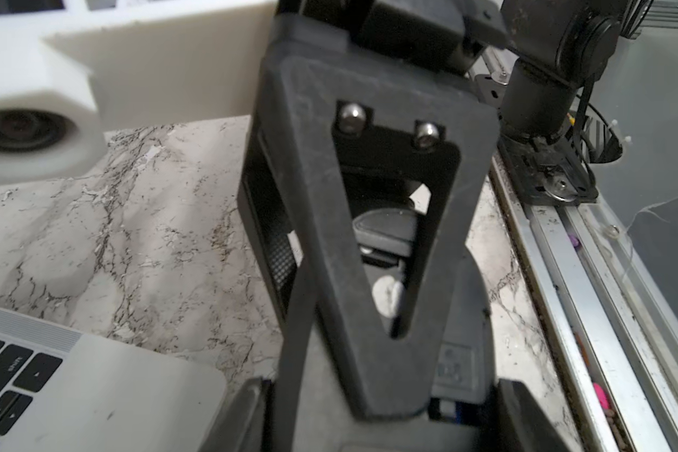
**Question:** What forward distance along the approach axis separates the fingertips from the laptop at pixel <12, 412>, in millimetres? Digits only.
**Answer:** 55

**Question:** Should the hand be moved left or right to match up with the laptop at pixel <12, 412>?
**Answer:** left

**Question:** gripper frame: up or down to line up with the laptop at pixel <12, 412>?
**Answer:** down

